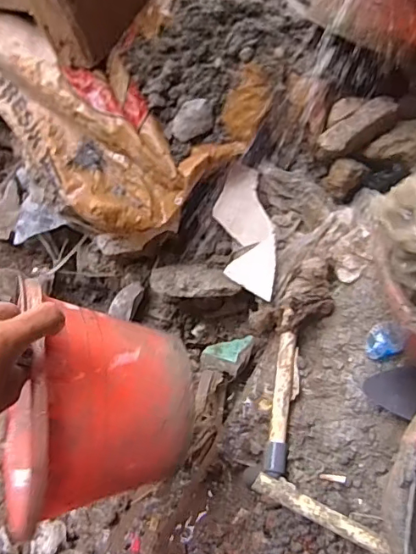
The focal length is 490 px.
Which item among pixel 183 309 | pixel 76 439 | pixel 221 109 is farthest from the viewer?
pixel 183 309

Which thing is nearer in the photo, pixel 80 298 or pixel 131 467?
pixel 131 467

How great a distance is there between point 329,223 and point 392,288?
0.787ft

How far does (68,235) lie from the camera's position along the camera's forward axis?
93.0cm

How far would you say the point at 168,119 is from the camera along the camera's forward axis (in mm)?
730

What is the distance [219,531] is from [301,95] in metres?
0.600

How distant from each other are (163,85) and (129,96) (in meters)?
0.048

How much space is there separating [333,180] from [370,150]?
6.7cm

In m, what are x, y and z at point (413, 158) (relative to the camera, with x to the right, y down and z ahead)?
(0.290, -0.161, 0.715)

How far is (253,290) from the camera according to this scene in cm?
69.2

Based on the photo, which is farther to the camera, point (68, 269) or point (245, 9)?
point (68, 269)

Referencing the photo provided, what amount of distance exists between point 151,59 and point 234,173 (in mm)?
184

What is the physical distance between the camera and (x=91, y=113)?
27.90 inches

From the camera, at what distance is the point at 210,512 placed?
613 mm

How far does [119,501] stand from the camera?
2.516ft

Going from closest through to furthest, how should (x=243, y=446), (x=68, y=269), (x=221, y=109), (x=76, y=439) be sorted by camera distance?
(x=76, y=439) → (x=243, y=446) → (x=221, y=109) → (x=68, y=269)

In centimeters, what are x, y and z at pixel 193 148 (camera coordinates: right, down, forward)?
(-1.8, -17.1, 71.5)

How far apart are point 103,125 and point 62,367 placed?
400 millimetres

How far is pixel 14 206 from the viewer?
91.1 centimetres

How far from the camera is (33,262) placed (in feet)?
3.162

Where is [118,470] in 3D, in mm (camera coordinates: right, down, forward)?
(-82, 177, 432)

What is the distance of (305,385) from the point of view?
0.642 metres

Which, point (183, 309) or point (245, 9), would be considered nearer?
point (245, 9)
